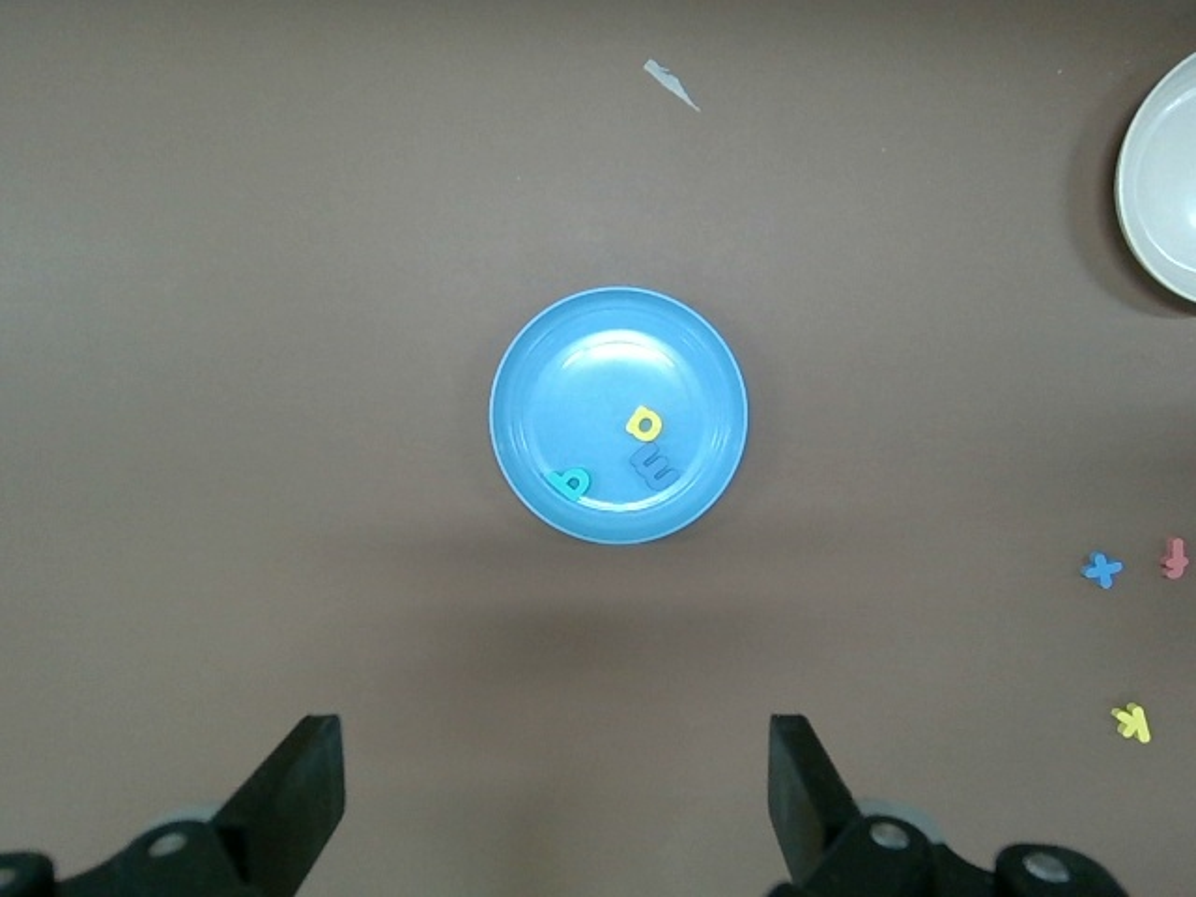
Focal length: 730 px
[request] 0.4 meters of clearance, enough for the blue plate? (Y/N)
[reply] Y
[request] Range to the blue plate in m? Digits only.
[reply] 0.570
